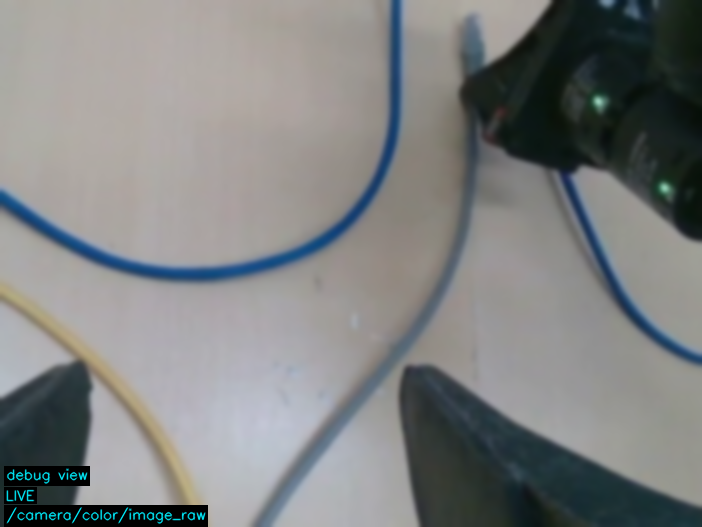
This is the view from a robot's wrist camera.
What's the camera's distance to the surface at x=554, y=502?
Around 0.078 m.
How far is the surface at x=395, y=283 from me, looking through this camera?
Around 0.432 m.
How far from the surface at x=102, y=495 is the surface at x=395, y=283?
Around 0.195 m.
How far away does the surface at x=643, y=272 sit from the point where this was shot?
Around 0.519 m.
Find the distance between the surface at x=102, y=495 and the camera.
Around 0.330 m.
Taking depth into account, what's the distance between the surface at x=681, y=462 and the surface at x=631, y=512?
Around 0.459 m.
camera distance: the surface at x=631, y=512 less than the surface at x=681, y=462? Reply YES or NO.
YES.
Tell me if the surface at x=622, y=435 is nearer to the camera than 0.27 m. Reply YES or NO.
NO.
